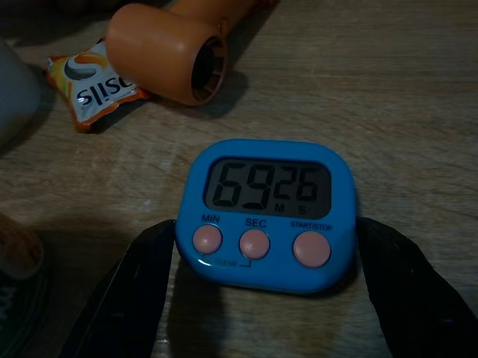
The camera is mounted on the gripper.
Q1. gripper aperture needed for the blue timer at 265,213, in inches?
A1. Somewhere near 2.5in.

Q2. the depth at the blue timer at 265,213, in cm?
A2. Somewhere near 11.0cm.

